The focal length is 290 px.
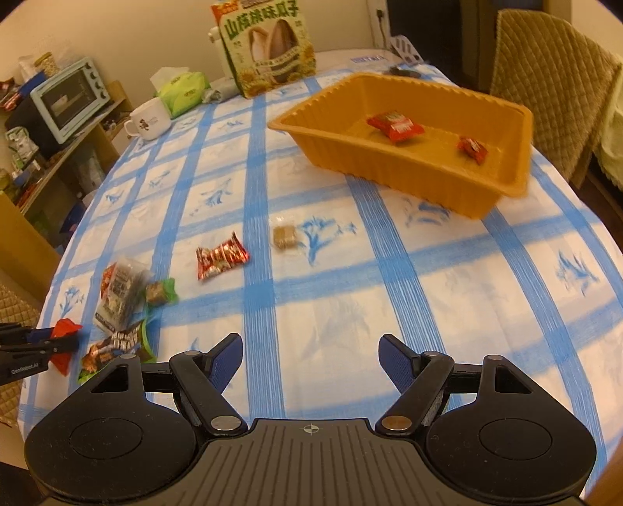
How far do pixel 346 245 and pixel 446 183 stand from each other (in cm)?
10.7

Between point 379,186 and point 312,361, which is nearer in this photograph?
point 312,361

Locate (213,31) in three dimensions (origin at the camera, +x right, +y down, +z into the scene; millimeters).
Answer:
(-263, -651, 569)

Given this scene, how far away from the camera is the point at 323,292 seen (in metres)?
0.238

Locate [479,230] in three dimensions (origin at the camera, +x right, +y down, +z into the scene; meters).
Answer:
(0.160, -0.037, 0.242)

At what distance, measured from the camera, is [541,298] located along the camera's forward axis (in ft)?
0.622

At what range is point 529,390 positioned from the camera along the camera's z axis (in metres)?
0.060

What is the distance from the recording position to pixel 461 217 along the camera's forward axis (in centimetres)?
25.4

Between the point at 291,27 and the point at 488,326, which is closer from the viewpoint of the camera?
the point at 488,326

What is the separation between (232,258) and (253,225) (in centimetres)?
5.1

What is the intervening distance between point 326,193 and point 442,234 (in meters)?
0.130

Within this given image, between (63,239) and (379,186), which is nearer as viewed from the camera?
(379,186)

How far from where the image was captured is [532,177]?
269 mm

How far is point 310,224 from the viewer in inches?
11.25

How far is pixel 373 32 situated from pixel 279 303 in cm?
129.5

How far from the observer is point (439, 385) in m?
0.070

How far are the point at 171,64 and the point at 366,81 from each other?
116.5cm

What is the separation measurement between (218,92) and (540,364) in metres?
0.736

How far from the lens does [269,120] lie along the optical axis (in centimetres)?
45.9

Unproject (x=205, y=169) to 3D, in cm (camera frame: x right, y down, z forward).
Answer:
(-15.6, -14.9, 40.0)

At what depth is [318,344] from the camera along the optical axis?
0.213 m

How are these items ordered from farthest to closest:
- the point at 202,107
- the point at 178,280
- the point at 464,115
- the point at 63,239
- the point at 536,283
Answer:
the point at 63,239 > the point at 202,107 > the point at 464,115 > the point at 178,280 > the point at 536,283

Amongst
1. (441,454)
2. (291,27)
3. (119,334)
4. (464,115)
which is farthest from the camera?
(291,27)
